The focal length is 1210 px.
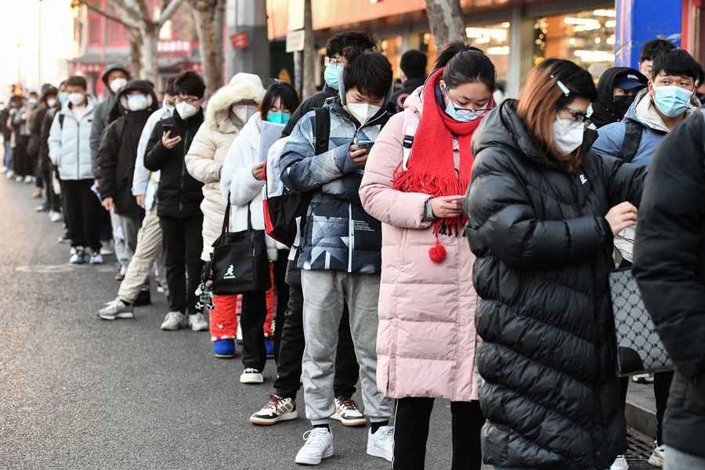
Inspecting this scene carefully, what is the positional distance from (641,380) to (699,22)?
530 centimetres

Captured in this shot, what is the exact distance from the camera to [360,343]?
18.5ft

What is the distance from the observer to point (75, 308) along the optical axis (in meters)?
10.7

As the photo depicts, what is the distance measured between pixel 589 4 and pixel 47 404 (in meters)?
9.71

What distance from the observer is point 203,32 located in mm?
22656

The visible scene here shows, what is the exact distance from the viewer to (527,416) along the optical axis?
3625 millimetres

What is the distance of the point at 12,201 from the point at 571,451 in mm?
21919

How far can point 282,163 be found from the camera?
5.70 meters

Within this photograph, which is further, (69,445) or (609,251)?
(69,445)

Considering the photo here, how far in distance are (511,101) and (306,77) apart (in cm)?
1247

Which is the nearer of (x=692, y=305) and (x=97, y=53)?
(x=692, y=305)

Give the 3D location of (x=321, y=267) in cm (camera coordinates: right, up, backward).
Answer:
(-14, -15, -555)

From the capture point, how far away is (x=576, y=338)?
142 inches

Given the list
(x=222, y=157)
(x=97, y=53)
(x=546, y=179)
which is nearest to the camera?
(x=546, y=179)

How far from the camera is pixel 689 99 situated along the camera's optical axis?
547 centimetres

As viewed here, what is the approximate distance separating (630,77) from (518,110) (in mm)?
2942

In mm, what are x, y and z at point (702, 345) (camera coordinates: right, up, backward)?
(793, -251, -2744)

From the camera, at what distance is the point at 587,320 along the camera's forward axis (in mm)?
3609

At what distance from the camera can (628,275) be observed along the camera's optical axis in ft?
11.8

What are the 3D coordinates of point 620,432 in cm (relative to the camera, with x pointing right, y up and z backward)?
(82, -61, -373)

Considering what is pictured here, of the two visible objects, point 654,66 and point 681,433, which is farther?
point 654,66

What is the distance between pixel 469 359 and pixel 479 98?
977 millimetres

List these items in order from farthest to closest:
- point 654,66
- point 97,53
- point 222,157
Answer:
point 97,53 → point 222,157 → point 654,66
